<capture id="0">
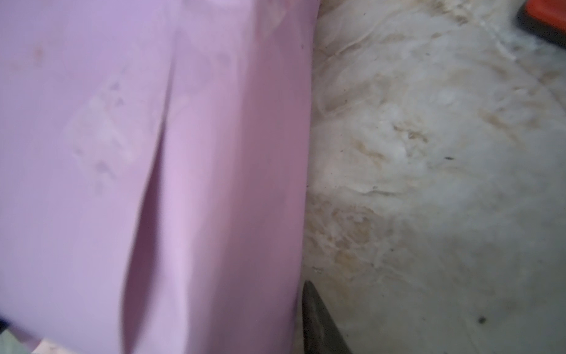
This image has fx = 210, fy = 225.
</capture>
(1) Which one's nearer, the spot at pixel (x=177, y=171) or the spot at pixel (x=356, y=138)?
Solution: The spot at pixel (x=177, y=171)
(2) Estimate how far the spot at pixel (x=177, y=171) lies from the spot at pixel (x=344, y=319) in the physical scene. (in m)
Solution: 0.10 metres
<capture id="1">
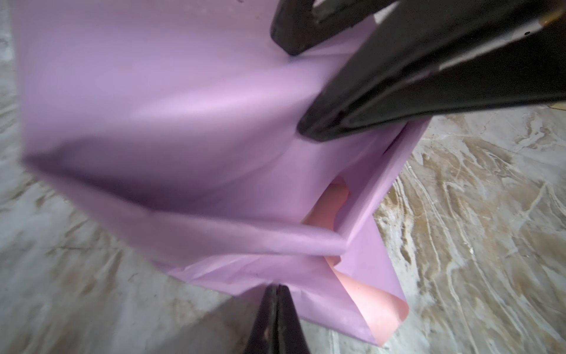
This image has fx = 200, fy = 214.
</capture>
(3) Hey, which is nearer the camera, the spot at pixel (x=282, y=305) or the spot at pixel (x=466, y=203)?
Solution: The spot at pixel (x=282, y=305)
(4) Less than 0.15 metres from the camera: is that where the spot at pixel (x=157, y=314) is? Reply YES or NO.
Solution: YES
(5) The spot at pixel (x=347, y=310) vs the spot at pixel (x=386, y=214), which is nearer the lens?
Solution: The spot at pixel (x=347, y=310)
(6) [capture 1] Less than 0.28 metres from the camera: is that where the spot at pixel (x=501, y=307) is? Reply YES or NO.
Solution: YES
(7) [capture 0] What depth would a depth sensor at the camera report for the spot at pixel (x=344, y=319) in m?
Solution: 0.10 metres
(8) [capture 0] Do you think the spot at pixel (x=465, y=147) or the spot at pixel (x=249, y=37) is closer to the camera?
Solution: The spot at pixel (x=249, y=37)
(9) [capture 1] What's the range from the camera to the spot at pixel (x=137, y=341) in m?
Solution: 0.08 metres
